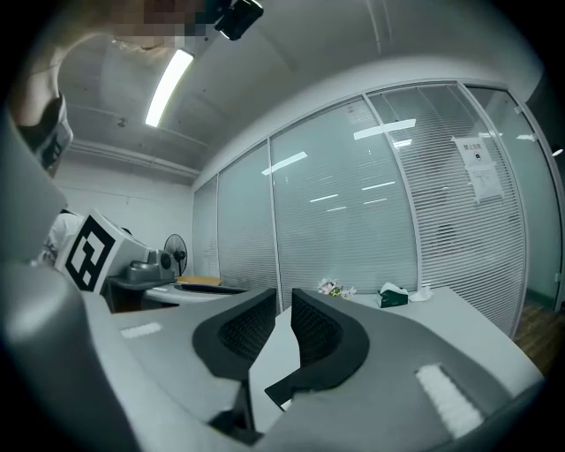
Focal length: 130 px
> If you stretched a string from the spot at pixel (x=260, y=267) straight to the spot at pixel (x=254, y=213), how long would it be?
56 centimetres
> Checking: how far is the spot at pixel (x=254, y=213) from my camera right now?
138 centimetres
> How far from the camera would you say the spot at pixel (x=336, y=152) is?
94 centimetres
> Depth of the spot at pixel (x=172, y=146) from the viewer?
217 centimetres
